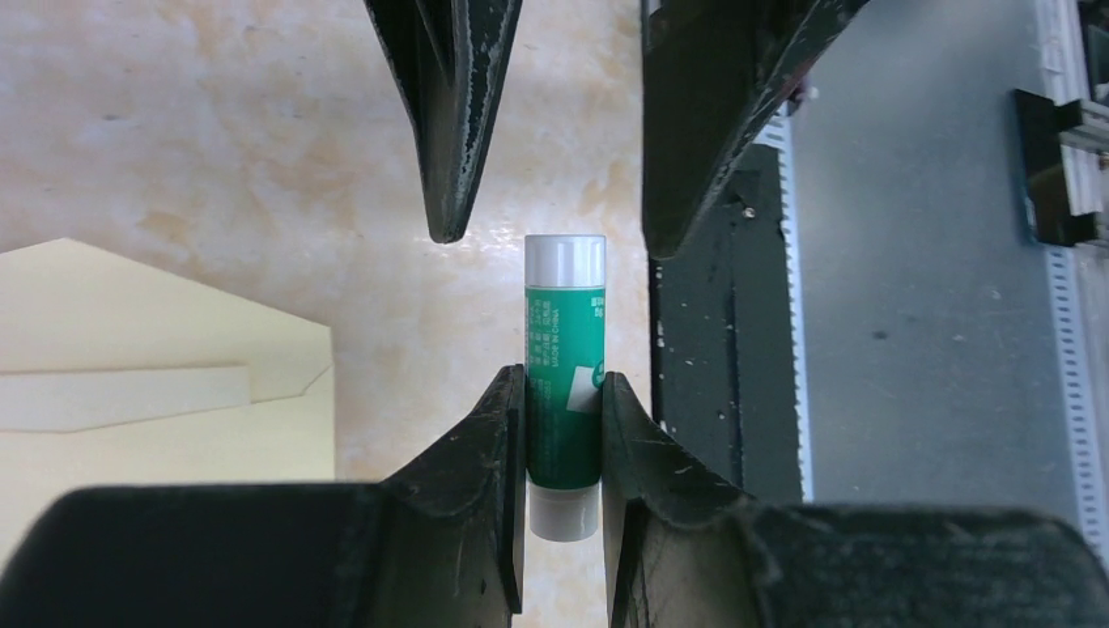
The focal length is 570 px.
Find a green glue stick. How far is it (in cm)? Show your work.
Pixel: (564, 258)
Opposite edges: (564, 236), (564, 540)
Span in the image = 540 - 236 = 304 px
Actual span ≈ 7.3 cm
Depth = focal length · actual span / span in the image = 570 · 7.3 / 304 = 13.7 cm
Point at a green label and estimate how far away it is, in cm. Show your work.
Pixel: (564, 308)
Opposite edges: (565, 288), (565, 488)
Span in the image = 488 - 288 = 200 px
Actual span ≈ 4.7 cm
Depth = focal length · actual span / span in the image = 570 · 4.7 / 200 = 13.4 cm
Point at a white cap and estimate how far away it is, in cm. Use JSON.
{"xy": [564, 509], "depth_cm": 13.4}
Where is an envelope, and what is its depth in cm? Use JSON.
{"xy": [168, 380], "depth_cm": 26.5}
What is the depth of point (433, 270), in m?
0.327
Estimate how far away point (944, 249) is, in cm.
51.1
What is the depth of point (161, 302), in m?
0.268
